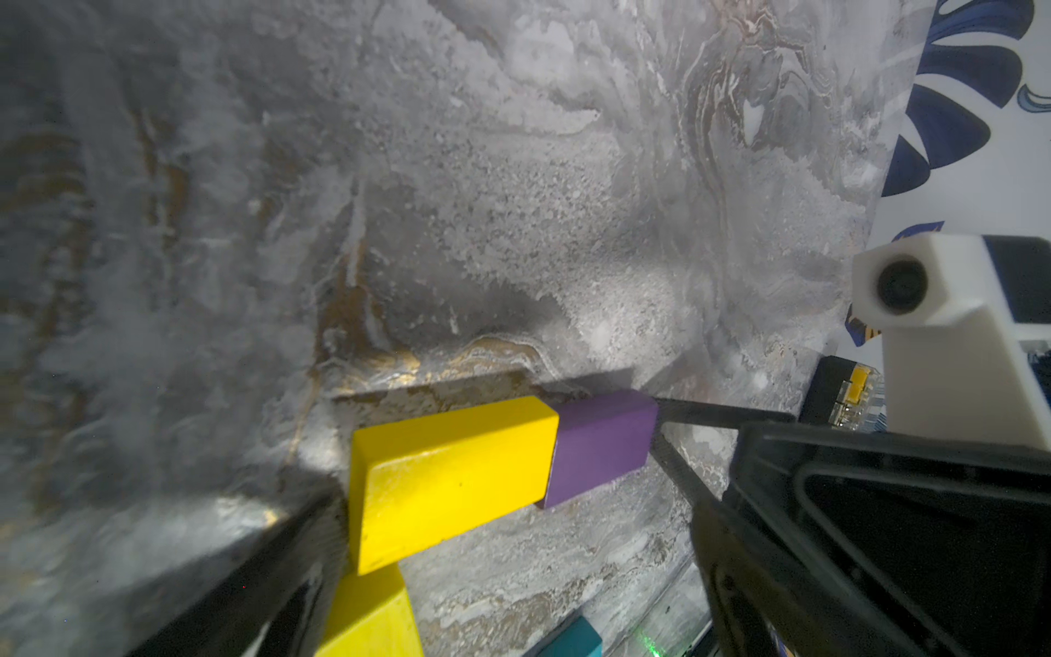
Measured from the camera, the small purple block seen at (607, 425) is 13.7 cm away.
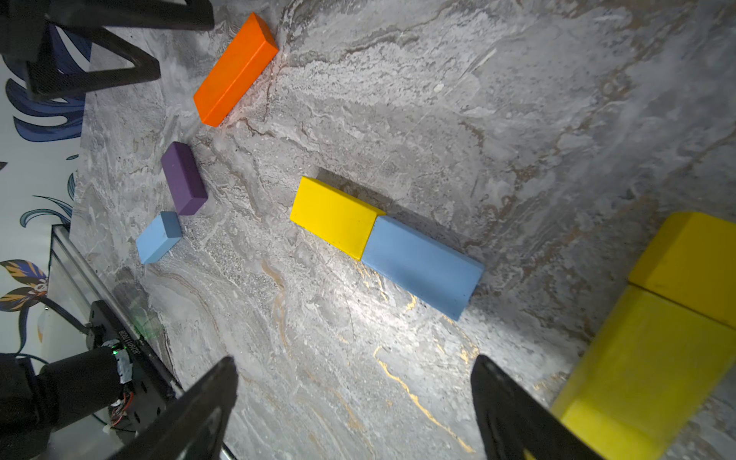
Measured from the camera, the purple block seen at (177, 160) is 24.4 cm away.
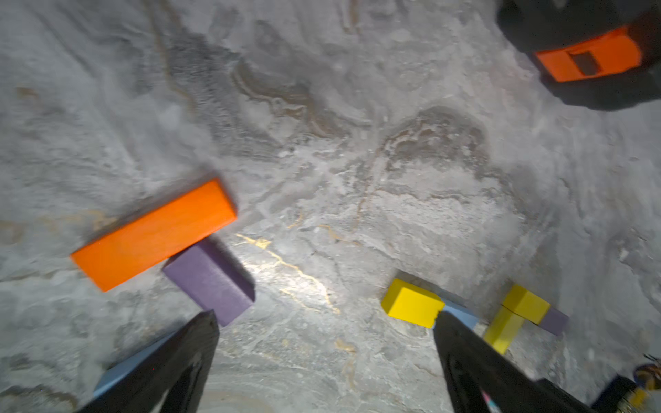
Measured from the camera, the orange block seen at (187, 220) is 14.7 cm away.
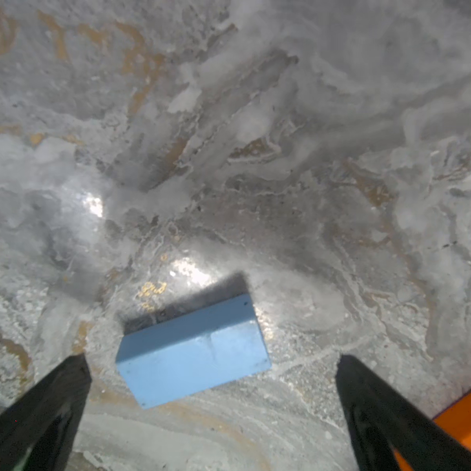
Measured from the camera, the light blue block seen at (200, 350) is 10.8 cm away.
